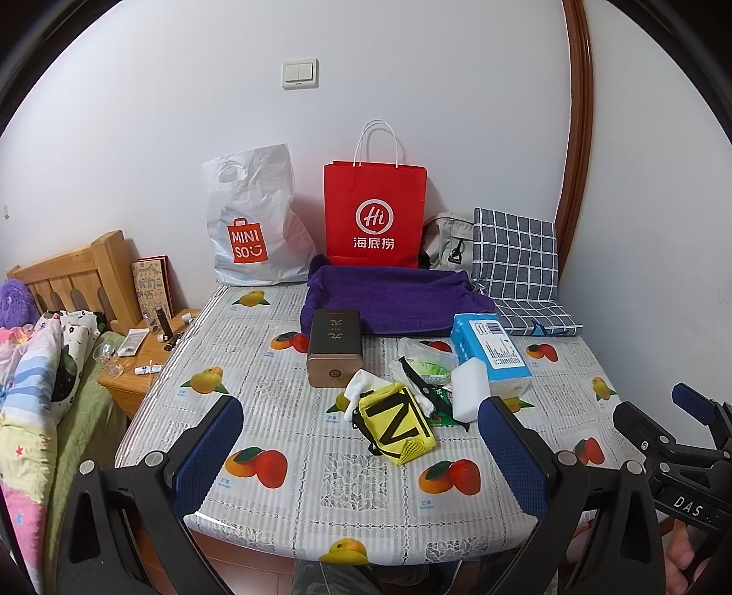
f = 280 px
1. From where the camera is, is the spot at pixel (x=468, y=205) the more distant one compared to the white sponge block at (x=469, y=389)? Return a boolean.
true
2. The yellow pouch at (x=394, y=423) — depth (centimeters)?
34.6
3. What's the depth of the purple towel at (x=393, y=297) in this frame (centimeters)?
62.4
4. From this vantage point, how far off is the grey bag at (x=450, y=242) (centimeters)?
65.9
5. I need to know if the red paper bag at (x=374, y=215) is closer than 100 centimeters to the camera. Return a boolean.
true
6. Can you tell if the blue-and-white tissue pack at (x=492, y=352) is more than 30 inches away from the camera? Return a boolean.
false
